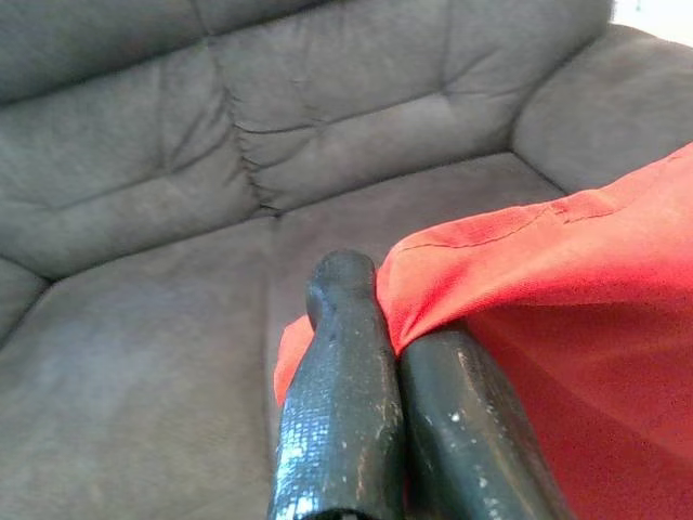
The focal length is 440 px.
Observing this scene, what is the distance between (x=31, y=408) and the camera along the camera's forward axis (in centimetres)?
56.3

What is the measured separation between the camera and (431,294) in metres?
0.069

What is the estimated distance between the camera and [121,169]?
79.0 cm

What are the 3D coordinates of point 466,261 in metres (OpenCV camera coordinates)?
(0.020, 0.000, 0.074)

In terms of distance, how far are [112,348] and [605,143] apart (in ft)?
2.377

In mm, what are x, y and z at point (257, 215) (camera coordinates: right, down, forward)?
(-176, -85, 848)

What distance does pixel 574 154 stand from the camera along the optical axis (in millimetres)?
628

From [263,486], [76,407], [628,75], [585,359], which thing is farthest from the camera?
[628,75]

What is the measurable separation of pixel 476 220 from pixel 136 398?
561 millimetres

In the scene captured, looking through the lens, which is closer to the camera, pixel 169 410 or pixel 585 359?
pixel 585 359

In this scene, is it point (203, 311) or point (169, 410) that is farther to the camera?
point (203, 311)

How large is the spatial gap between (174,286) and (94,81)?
0.392 m

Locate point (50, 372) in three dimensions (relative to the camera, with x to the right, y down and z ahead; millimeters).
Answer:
(-412, 156, 605)

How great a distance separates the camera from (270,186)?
2.710 ft

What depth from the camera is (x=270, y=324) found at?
0.590m

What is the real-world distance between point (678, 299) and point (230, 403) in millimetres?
510

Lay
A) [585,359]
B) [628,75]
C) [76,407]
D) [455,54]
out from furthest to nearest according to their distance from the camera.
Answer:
[455,54] > [628,75] > [76,407] > [585,359]

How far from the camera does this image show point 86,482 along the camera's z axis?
1.602 ft

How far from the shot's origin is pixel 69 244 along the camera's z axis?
83.3 cm

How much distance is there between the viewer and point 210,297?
2.135ft

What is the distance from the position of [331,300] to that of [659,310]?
0.192 ft

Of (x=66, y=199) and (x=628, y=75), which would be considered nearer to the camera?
(x=628, y=75)

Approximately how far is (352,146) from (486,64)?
0.858 feet
